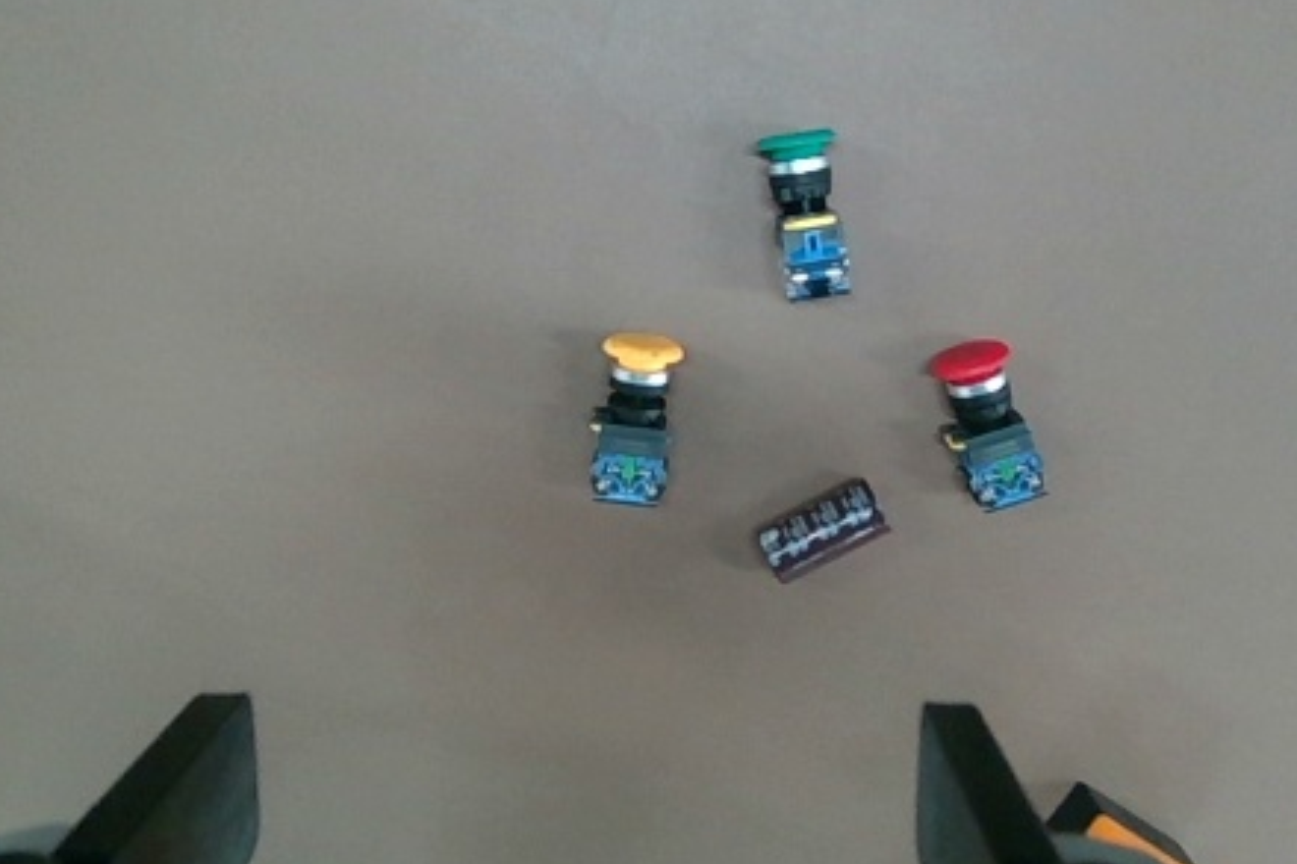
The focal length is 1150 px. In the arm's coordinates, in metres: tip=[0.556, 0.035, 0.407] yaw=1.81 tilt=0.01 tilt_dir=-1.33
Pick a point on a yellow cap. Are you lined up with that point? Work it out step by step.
Yellow cap: at (644, 355)
Spot straight below the gripper: (650, 350)
Error right in the picture ≈ -0.004 m
Error up in the picture ≈ -0.002 m
Picture right, in the arm's axes = (cos(yaw), sin(yaw)) = (cos(1.81), sin(1.81)) = (-0.237, 0.972)
Picture up, in the arm's axes = (-sin(yaw), cos(yaw)) = (-0.972, -0.237)
Move = error right × picture right + error up × picture up = -0.004 × (-0.237, 0.972) + (-0.002) × (-0.972, -0.237) = (0.003, -0.003) m
Target = tip + move = (0.556, 0.035) + (0.003, -0.003) = (0.559, 0.032) m
Length of the move = √(0.003² + (-0.003)²) = 0.004 m
Lined up (within 0.02 m)? 0.004 < 0.02, so yes
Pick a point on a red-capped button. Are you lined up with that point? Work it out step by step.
Red-capped button: at (971, 364)
Spot straight below the gripper: (650, 350)
Error right in the picture ≈ 0.154 m
Error up in the picture ≈ -0.010 m
Picture right, in the arm's axes = (cos(yaw), sin(yaw)) = (cos(1.81), sin(1.81)) = (-0.237, 0.972)
Picture up, in the arm's axes = (-sin(yaw), cos(yaw)) = (-0.972, -0.237)
Move = error right × picture right + error up × picture up = 0.154 × (-0.237, 0.972) + (-0.010) × (-0.972, -0.237) = (-0.027, 0.152) m
Target = tip + move = (0.556, 0.035) + (-0.027, 0.152) = (0.529, 0.187) m
Length of the move = √((-0.027)² + 0.152²) = 0.154 m
Lined up (within 0.02 m)? 0.154 ≥ 0.02, so no
